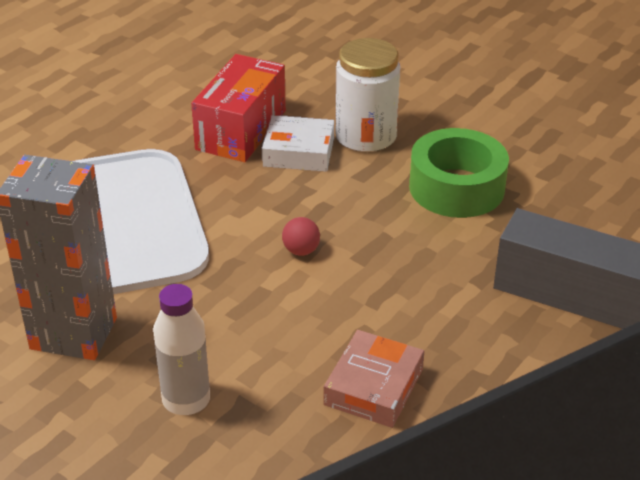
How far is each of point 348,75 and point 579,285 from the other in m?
0.39

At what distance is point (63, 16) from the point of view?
1.72 metres

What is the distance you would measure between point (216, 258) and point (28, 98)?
1.384 feet

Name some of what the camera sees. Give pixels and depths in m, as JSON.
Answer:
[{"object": "box", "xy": [298, 143], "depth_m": 1.426}]

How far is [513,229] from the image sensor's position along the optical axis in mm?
1230

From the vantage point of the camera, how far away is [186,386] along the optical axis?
110.3cm

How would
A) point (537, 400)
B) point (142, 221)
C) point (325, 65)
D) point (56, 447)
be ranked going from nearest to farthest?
point (537, 400) < point (56, 447) < point (142, 221) < point (325, 65)

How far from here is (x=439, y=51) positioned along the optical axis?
164.8cm

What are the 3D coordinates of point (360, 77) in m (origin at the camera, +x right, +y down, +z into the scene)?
(0.048, -0.193, 1.392)

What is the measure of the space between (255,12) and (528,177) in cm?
53.4

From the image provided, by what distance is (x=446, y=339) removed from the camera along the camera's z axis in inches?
47.57

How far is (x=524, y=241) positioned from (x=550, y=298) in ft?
0.24

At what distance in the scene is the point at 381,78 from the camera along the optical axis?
4.569 ft

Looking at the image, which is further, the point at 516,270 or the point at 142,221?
the point at 142,221

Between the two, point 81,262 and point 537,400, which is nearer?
point 537,400

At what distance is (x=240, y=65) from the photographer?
1482 mm

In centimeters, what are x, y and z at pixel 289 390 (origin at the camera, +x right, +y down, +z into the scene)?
(-3.0, 14.8, 115.3)

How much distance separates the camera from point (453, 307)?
124.5 cm
